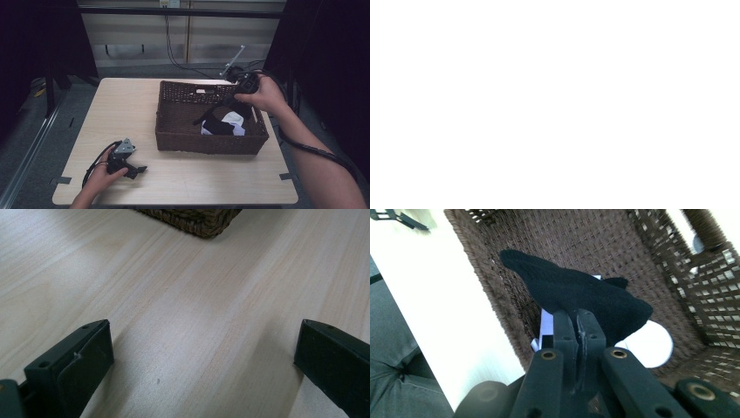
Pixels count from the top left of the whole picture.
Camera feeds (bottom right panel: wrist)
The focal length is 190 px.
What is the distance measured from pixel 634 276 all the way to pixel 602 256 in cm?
6.4

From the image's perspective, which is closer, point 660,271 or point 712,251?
point 712,251

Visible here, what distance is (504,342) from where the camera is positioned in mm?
322

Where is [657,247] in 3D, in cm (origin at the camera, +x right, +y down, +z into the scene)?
(16.6, -10.7, 30.2)

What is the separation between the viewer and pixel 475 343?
324mm

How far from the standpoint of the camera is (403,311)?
0.33 metres

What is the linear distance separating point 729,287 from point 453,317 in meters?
0.41

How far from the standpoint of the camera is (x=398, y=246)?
0.34 metres

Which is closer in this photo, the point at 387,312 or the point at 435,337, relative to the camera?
the point at 435,337

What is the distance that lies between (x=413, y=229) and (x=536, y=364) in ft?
1.31

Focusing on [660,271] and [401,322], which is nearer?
[660,271]

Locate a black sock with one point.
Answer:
(579, 293)

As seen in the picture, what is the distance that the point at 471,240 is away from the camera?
0.784ft

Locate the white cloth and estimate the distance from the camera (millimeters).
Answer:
[650, 343], 302 millimeters

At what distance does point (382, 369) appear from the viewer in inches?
17.85

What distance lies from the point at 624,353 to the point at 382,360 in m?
0.59

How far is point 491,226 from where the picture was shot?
0.33m

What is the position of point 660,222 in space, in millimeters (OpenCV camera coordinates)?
(157, -136, 278)

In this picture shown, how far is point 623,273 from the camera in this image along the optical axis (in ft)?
1.04
